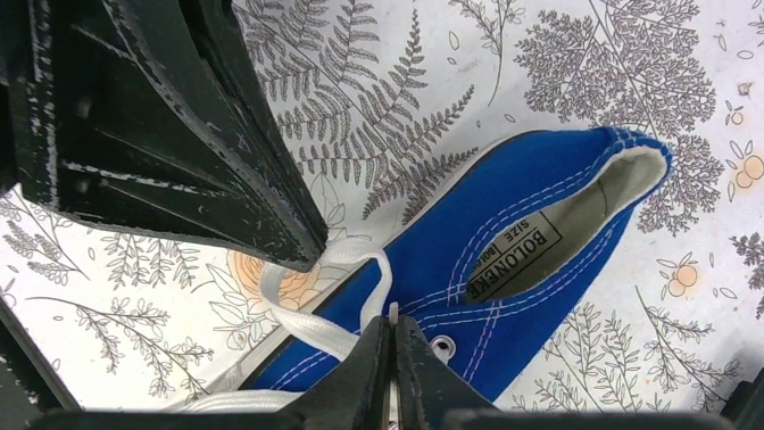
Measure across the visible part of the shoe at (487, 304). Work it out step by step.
Physical span ≈ 6.8 cm
Edge pixels: (413, 219), (533, 356)
Apparent span = √((533 − 413)² + (356 − 219)²) = 182 px
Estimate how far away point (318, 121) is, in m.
0.224
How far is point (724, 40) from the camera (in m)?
0.227
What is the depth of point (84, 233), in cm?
22.3
